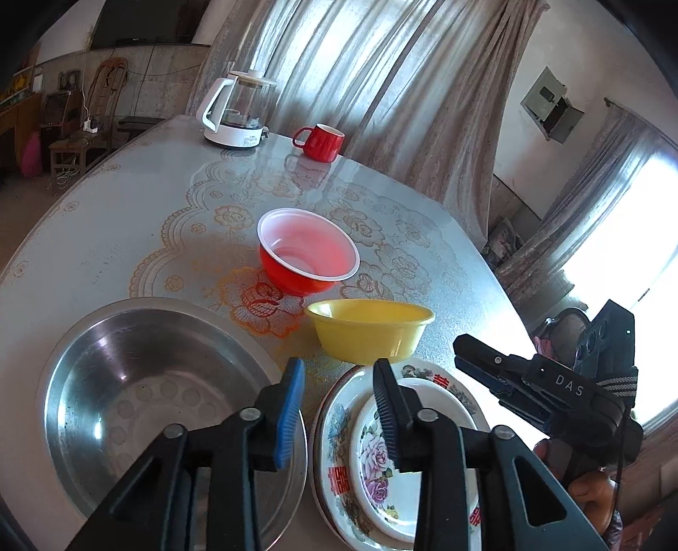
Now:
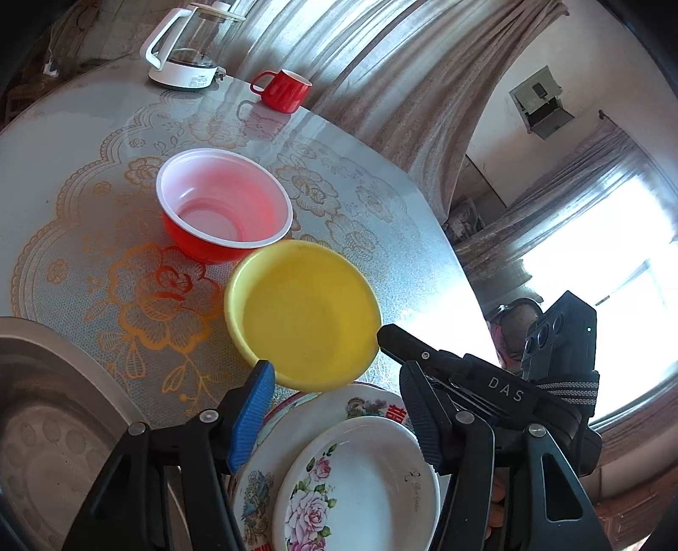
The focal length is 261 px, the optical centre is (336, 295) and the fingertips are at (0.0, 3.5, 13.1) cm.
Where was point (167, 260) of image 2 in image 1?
[262, 279]
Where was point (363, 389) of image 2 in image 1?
[414, 359]
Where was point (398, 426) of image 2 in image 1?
[443, 390]
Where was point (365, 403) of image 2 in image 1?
[416, 370]
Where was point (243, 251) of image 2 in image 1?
[322, 283]
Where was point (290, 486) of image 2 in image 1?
[360, 428]
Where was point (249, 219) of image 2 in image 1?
[323, 260]
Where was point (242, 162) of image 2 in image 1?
[313, 218]
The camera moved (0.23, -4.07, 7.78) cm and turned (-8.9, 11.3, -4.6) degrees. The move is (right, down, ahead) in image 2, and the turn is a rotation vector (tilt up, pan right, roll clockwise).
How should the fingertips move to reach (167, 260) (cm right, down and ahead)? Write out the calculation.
Same point in image 1: (262, 279)
Lens distortion: too large to triangulate
Estimated depth: about 17.1 cm
Right of the camera: about -13.2 cm
Down from the camera: about -2.7 cm
From the fingertips = (right, down, depth) - fingertips = (-13.2, -2.7, 17.1) - (0.0, 3.5, 13.1) = (-13.2, -6.2, 4.0) cm
Between the fingers? no
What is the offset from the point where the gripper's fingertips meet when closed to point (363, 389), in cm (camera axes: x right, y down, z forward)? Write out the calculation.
Same point in image 1: (414, 359)
Lens distortion: small
With the camera's turn undone = (414, 359) rotated by (8.9, -11.3, 4.6) degrees = (356, 319)
Parallax in y = 319 - 389 = -70 px
Pixels from centre = 319 - 295 = 24 px
Depth = (focal length * move down - pixels from centre * move ahead) / parallax = (261 * (-4.07) - 24 * 7.78) / (-70) = (-1062.27 - 186.72) / (-70) = -1248.99 / (-70) = 17.8 cm
Right of the camera: about 1.9 cm
Down from the camera: about 6.7 cm
From the fingertips = (right, down, depth) - fingertips = (1.9, 6.7, 17.8) - (0.0, 3.5, 13.1) = (1.9, 3.2, 4.7) cm
Between the fingers? no
